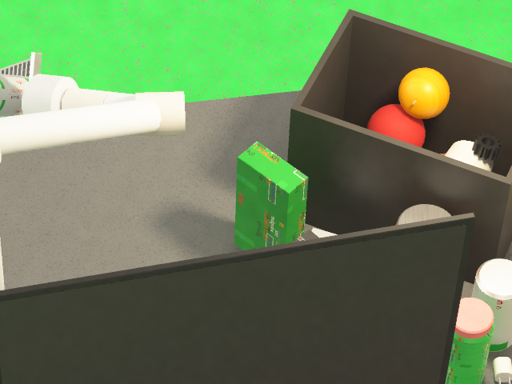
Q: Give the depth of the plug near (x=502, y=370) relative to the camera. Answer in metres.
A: 2.50 m
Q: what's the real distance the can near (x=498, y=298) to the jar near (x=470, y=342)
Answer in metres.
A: 0.08 m
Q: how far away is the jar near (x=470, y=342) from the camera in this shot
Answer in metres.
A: 2.42 m
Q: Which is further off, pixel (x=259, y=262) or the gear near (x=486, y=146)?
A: the gear near (x=486, y=146)
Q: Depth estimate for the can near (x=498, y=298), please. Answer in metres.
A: 2.46 m
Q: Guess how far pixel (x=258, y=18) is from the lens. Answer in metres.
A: 3.87 m
